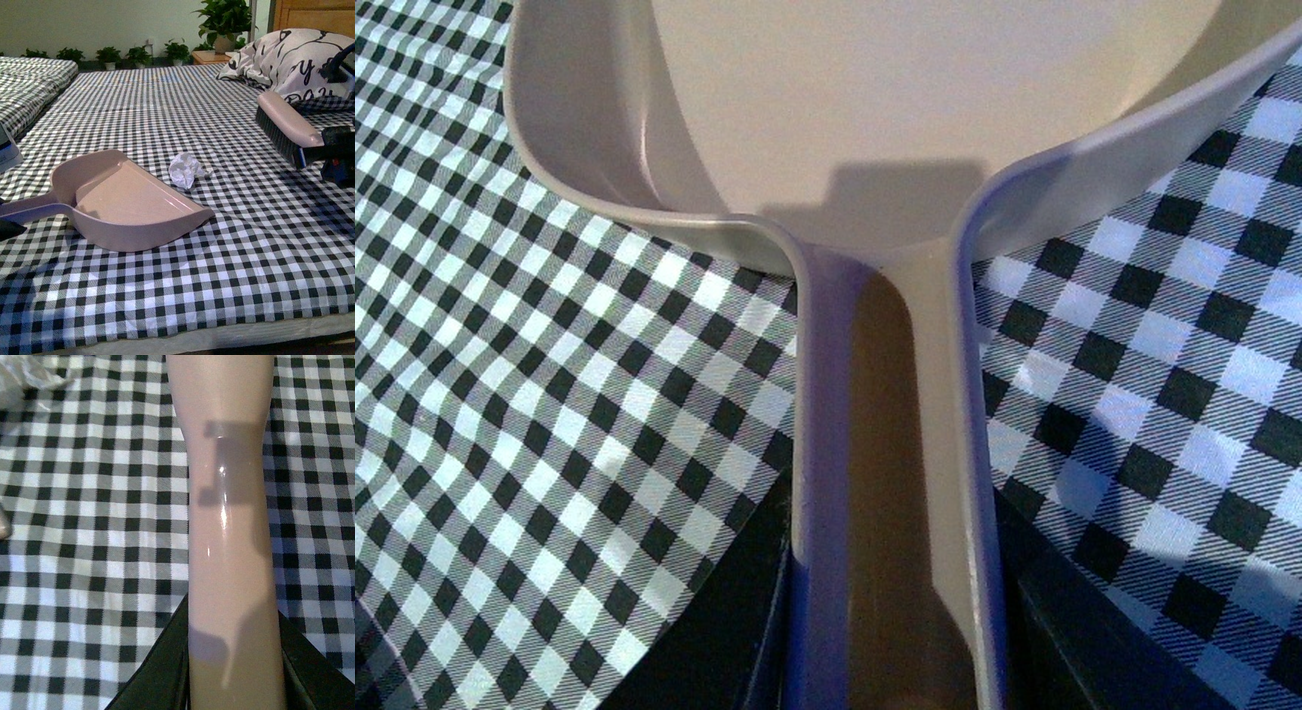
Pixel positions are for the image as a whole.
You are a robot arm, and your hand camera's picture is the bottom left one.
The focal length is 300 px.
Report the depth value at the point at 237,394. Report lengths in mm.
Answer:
86 millimeters.
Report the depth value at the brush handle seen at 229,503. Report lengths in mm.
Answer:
79 millimeters.
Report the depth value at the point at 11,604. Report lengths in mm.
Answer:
189 millimeters.
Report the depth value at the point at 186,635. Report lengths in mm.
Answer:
76 millimeters.
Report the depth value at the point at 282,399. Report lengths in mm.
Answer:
223 millimeters.
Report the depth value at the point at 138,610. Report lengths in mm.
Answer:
185 millimeters.
